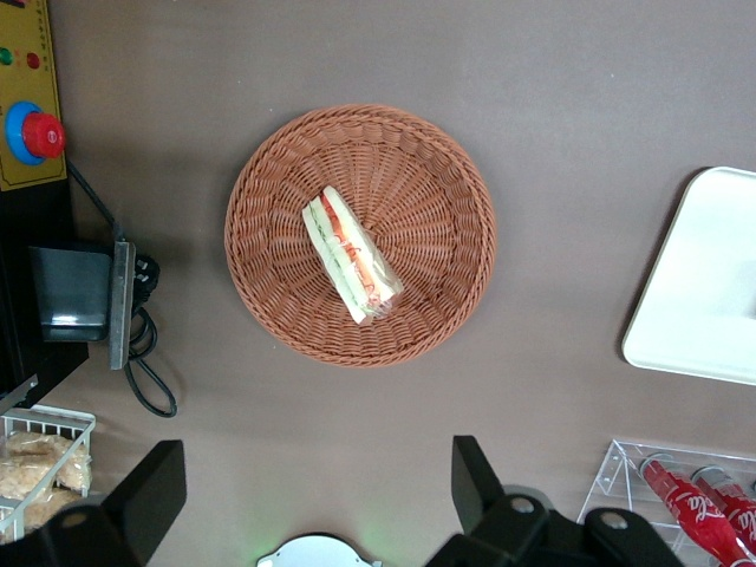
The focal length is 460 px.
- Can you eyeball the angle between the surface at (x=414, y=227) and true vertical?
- 84 deg
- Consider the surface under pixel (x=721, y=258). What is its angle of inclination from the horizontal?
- 0 deg
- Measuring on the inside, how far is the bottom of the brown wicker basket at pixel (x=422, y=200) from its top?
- 41 mm
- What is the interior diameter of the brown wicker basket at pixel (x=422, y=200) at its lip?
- 275 mm
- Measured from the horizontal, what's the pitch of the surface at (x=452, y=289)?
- 58 deg
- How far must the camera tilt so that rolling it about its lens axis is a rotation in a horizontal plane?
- 20 deg
